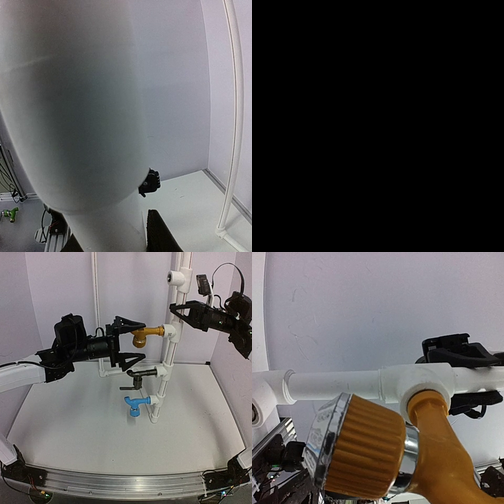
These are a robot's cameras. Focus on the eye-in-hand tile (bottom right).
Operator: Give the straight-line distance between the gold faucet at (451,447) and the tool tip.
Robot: 33 millimetres in a straight line.
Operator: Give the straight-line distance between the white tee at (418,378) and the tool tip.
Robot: 69 millimetres in a straight line.
